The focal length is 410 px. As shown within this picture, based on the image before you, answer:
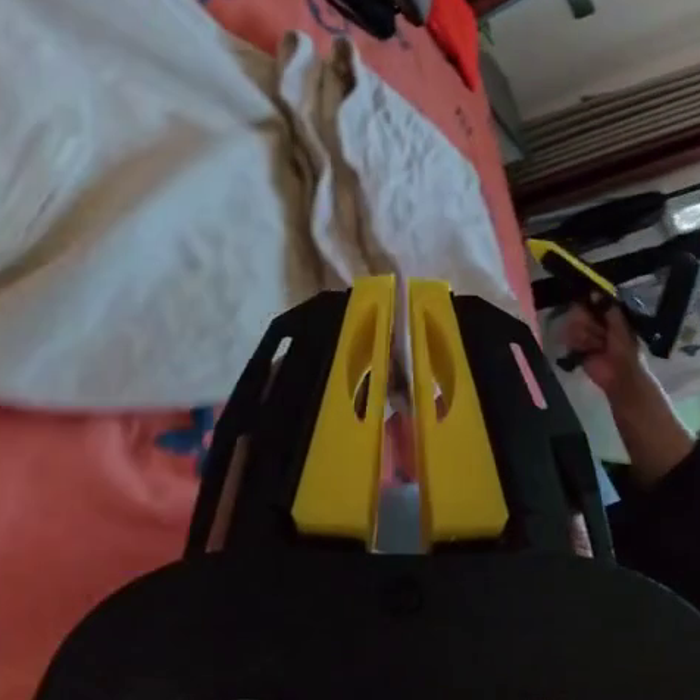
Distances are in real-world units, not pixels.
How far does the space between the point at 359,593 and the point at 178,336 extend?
14.0 centimetres

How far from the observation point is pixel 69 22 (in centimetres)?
11.7

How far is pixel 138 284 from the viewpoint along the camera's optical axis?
152mm

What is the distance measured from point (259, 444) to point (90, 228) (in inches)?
4.45

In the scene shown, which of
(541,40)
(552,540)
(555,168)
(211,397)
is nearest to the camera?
(552,540)

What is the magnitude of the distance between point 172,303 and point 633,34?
170.7 centimetres

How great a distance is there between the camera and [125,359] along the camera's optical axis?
0.147m

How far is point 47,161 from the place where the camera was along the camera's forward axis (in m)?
0.117

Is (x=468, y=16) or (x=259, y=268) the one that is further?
(x=468, y=16)

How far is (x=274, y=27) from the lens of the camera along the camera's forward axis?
10.22 inches

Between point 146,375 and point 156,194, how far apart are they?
0.075m

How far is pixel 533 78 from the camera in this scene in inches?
48.18

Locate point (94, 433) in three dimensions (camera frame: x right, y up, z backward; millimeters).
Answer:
(-97, -35, -142)

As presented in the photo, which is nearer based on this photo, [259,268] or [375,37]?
[259,268]

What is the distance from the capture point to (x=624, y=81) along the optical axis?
1135mm

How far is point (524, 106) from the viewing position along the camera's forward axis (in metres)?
1.362

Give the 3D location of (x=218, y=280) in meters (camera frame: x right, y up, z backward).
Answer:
(-0.061, 0.031, -0.185)

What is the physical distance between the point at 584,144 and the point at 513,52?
457mm

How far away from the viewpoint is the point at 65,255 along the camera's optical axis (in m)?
0.123

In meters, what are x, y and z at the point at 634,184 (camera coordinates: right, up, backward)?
(1.050, 0.576, -1.209)

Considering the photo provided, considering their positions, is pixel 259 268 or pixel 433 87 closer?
pixel 259 268

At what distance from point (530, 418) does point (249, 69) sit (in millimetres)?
261

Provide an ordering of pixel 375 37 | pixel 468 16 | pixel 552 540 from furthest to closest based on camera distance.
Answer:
1. pixel 468 16
2. pixel 375 37
3. pixel 552 540
